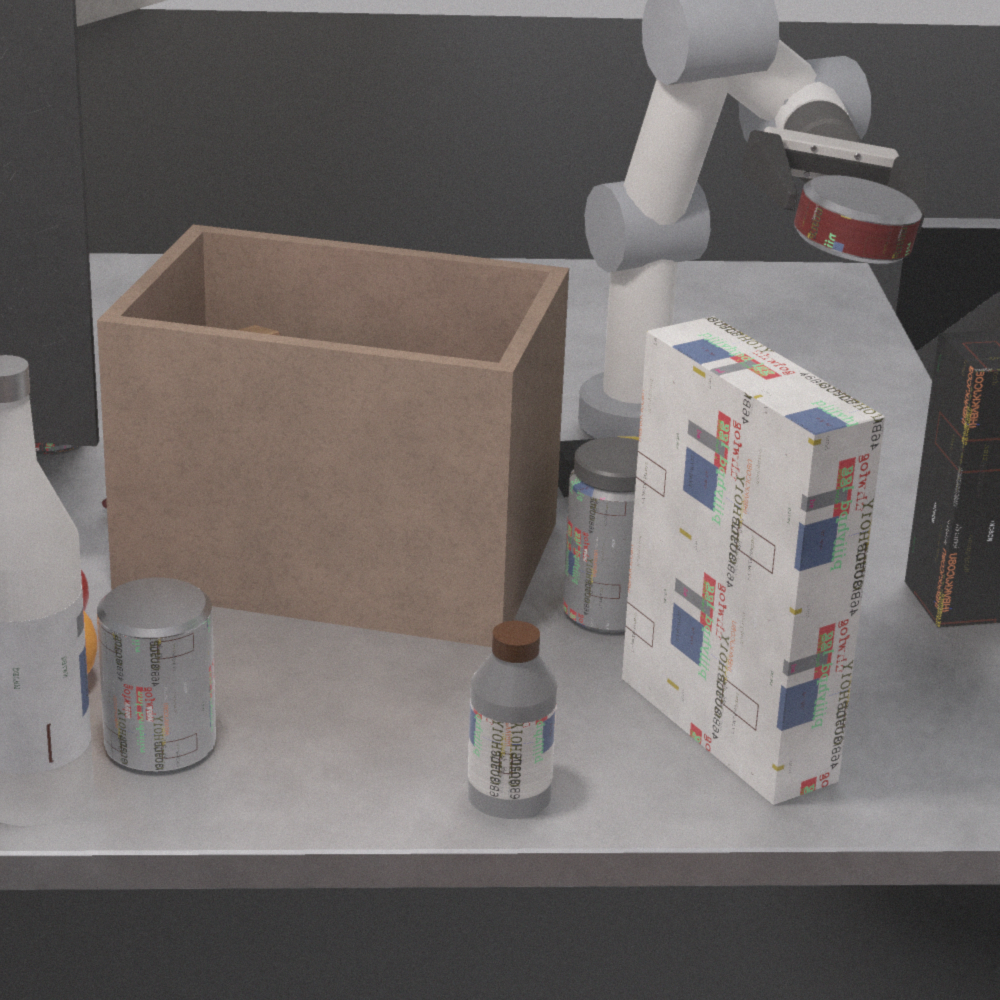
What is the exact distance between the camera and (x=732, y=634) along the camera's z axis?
1.443m

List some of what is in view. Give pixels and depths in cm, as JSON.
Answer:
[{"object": "jar", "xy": [600, 533], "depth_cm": 159.1}, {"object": "bottle", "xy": [512, 726], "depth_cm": 139.1}]

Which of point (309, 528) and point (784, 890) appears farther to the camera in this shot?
point (784, 890)

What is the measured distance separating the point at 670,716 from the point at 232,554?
345 mm

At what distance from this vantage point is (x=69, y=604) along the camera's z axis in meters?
1.348

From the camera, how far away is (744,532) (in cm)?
140.6

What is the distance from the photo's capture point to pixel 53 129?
59.08 inches

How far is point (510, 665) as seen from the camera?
138.6cm

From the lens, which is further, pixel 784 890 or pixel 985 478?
pixel 784 890

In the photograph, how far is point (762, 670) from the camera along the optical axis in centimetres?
142.3

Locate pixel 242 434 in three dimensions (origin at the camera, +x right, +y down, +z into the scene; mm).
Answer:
(-183, -47, 1576)

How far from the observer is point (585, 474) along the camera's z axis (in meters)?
1.582

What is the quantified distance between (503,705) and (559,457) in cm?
47.3

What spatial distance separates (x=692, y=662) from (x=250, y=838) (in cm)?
32.0

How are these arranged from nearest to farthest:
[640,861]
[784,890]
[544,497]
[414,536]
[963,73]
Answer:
[640,861] < [414,536] < [544,497] < [784,890] < [963,73]

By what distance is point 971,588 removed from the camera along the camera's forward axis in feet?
5.399

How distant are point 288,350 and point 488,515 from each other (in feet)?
0.595

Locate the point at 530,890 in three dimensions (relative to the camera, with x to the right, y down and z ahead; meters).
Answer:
(0.036, 0.466, 2.646)
